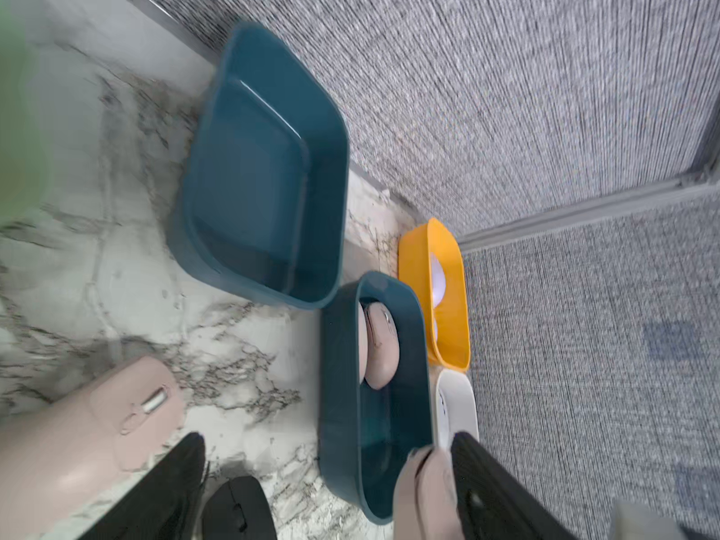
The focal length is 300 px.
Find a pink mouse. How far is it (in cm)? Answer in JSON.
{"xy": [41, 465], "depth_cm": 15.5}
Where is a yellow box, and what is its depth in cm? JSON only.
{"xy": [428, 239], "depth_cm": 48.8}
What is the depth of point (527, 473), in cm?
66.6
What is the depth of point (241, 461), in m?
0.261
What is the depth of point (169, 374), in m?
0.213
